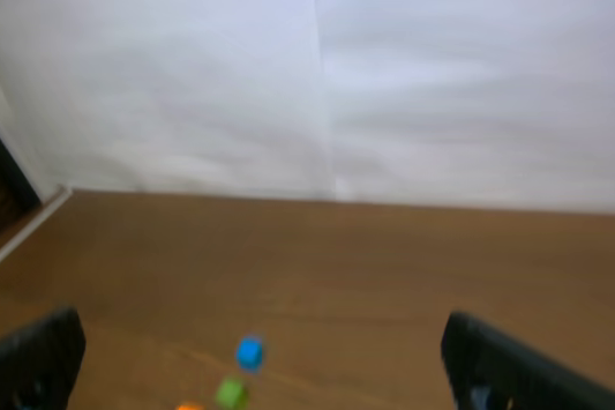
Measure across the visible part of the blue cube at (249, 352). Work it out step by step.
True span ≈ 4.7 cm
Edge pixels: (249, 336), (249, 372)
Span in pixels = 372 - 336 = 36 px
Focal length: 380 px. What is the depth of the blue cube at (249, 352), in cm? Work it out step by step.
Depth = focal length · true span / span in pixels = 380 · 4.7 / 36 = 49.6 cm
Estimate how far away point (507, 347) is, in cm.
7.7
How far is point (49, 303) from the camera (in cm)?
68.7
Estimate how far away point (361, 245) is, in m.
0.624
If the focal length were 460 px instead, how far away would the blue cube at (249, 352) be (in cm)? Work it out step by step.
Depth = focal length · true span / span in pixels = 460 · 4.7 / 36 = 60.1 cm
